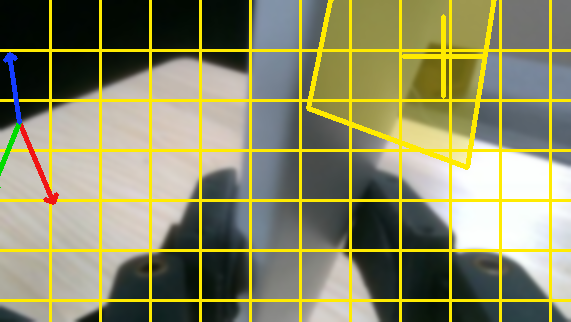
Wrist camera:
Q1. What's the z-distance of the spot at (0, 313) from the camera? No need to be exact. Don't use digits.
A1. twenty-one centimetres

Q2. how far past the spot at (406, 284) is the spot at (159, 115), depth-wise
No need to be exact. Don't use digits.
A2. thirty-seven centimetres

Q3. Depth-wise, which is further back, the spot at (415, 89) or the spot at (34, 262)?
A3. the spot at (415, 89)

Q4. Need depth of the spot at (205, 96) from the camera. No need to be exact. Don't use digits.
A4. forty-eight centimetres

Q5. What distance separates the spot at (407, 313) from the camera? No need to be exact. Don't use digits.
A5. eight centimetres

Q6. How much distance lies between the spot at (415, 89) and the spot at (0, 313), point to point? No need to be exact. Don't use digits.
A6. one hundred eighty-eight centimetres

